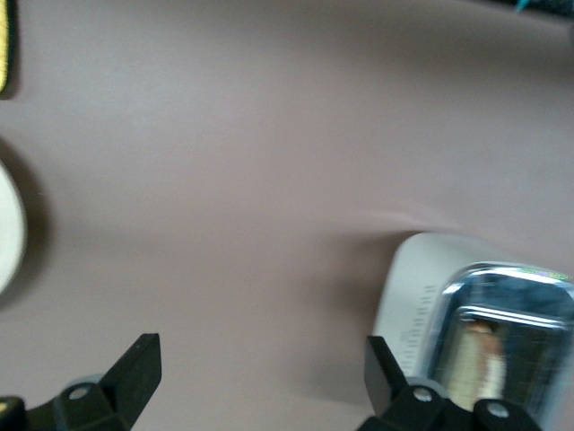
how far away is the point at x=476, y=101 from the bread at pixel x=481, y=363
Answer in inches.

14.0 inches

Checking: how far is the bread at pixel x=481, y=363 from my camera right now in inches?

14.0 inches

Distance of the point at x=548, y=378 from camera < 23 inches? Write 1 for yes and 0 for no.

1

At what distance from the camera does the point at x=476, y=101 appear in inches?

19.6 inches

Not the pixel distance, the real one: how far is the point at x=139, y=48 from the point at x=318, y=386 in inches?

22.5 inches

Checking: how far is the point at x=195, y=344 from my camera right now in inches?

21.2 inches

